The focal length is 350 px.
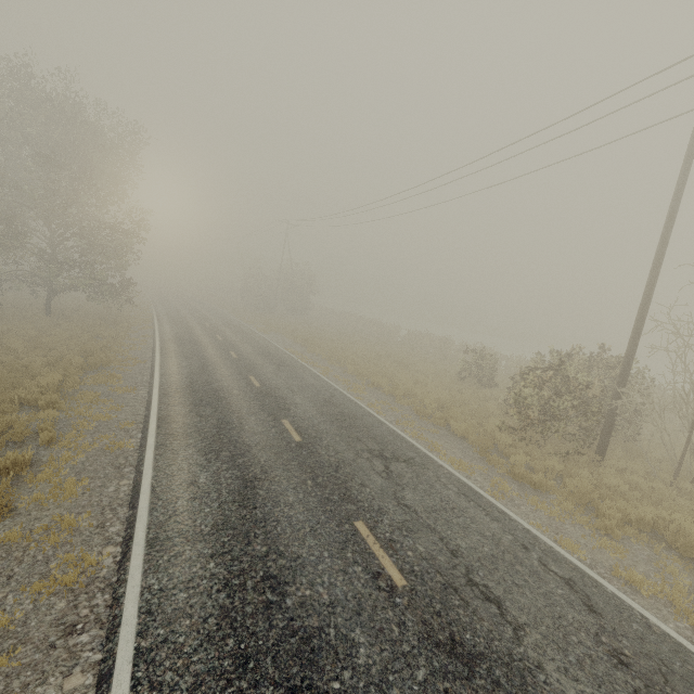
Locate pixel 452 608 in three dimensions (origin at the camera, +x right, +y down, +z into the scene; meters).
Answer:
(1.53, 3.78, 5.01)

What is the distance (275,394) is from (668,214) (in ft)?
46.3

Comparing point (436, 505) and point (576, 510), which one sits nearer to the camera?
point (436, 505)

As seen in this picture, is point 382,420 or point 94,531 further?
point 382,420

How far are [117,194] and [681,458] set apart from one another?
96.1ft

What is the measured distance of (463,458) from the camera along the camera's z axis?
1062cm

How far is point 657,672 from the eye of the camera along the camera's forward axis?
14.9 feet

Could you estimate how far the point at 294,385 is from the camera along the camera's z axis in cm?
1484

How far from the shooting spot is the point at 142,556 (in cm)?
534

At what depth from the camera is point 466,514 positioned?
740 centimetres

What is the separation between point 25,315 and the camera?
22.0m

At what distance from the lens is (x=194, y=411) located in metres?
10.9

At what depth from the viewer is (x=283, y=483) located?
7.57 meters

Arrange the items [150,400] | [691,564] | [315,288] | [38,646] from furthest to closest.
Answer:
[315,288], [150,400], [691,564], [38,646]

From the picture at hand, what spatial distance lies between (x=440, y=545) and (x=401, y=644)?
2137 mm

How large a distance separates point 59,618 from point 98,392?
921 cm

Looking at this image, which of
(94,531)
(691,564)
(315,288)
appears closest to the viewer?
(94,531)

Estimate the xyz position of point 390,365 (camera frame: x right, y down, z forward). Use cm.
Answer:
(275, 119, 2172)

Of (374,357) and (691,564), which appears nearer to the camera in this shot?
(691,564)

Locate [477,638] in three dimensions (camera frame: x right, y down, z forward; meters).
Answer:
(1.74, 3.87, 4.62)

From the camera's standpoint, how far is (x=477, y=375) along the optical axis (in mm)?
19703

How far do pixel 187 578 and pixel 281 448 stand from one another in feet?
13.7

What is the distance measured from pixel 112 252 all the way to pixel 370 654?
2473 cm
